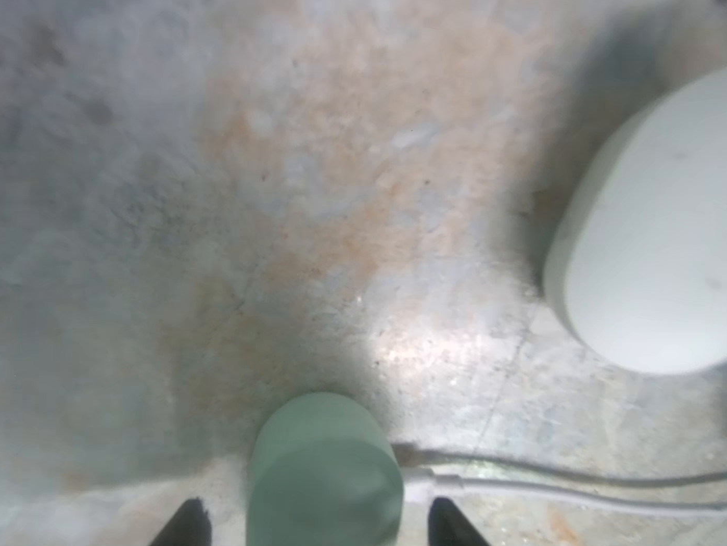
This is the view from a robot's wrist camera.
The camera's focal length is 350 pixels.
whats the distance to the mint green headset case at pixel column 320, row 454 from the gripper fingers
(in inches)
0.9 inches
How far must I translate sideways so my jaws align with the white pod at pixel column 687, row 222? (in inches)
2.8 inches to the right
